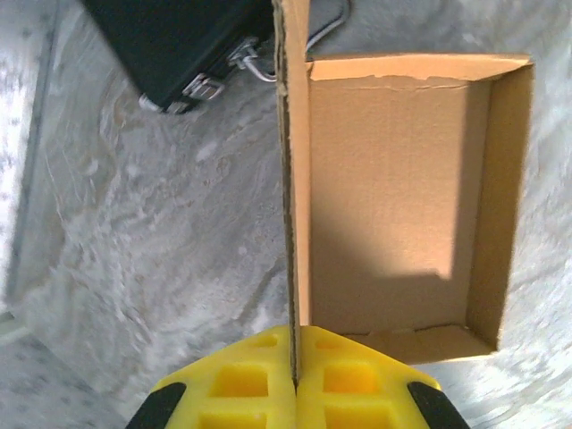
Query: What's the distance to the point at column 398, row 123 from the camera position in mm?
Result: 261 millimetres.
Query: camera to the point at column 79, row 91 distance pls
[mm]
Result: 434 millimetres.
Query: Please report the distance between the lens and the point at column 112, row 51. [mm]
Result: 321 millimetres.
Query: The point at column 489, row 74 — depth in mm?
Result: 240 millimetres.
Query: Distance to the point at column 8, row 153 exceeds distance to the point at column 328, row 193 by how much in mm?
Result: 208 millimetres.
